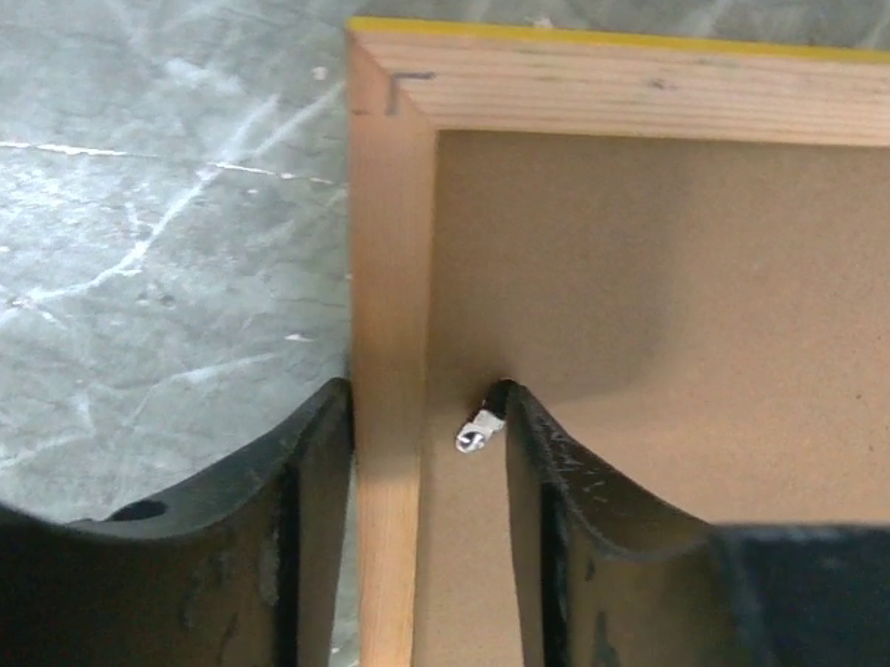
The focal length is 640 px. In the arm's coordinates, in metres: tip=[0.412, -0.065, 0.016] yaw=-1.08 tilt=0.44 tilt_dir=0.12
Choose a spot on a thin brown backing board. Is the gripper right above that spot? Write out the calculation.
Thin brown backing board: at (784, 316)
Spot straight below the gripper: (432, 395)
Error right in the picture ≈ 0.083 m
Error up in the picture ≈ 0.017 m
Picture right, in the arm's axes = (cos(yaw), sin(yaw)) = (cos(-1.08), sin(-1.08)) = (0.471, -0.882)
Picture up, in the arm's axes = (-sin(yaw), cos(yaw)) = (0.882, 0.471)
Move = error right · picture right + error up · picture up = 0.083 · (0.471, -0.882) + 0.017 · (0.882, 0.471) = (0.054, -0.065) m
Target = tip + move = (0.412, -0.065) + (0.054, -0.065) = (0.466, -0.130) m
Length of the move = √(0.054² + (-0.065)²) = 0.085 m
Lined up (within 0.02 m)? 0.085 ≥ 0.02, so no
